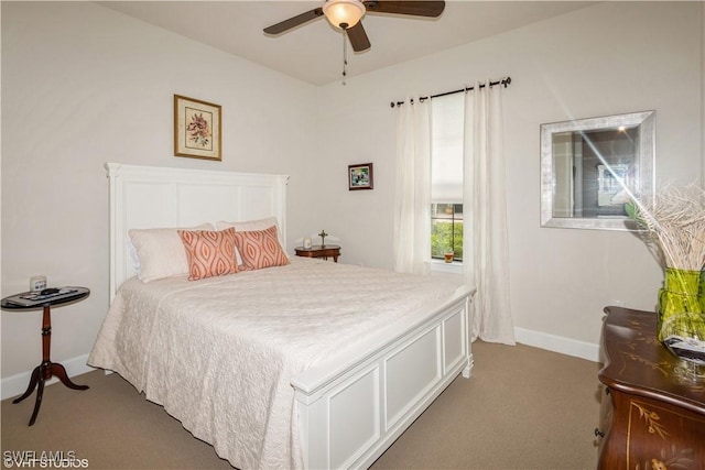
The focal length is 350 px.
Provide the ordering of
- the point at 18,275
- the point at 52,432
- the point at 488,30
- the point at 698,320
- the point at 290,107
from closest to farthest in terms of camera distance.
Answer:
the point at 698,320 < the point at 52,432 < the point at 18,275 < the point at 488,30 < the point at 290,107

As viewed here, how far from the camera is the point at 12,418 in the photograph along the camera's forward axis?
7.07ft

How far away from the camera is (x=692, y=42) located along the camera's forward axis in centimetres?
250

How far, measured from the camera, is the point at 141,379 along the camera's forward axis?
7.30ft

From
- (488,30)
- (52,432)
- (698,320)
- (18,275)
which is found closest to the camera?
(698,320)

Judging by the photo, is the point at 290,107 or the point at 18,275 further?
the point at 290,107

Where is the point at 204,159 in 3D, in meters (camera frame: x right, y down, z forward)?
(-1.47, -0.75, 3.48)

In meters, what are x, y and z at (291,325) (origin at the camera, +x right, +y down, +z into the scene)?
(-0.29, 0.43, 1.68)

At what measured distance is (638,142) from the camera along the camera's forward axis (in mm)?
2674

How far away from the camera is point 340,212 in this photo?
457 cm

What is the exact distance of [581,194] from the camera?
2938 mm

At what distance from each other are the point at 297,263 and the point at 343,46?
2.22 m

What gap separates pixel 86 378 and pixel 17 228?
1.21 metres

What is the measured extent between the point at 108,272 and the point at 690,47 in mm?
4693

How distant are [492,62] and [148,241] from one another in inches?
135

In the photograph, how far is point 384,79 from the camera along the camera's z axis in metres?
4.08

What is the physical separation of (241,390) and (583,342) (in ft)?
9.41

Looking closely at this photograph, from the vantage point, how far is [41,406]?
7.54ft

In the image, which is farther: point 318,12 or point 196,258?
point 196,258

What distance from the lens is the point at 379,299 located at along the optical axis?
2.11 m

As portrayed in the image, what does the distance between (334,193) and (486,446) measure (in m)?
3.33

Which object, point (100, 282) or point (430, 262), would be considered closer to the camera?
point (100, 282)

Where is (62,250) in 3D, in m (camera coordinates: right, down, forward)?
(-2.16, 0.11, 2.62)
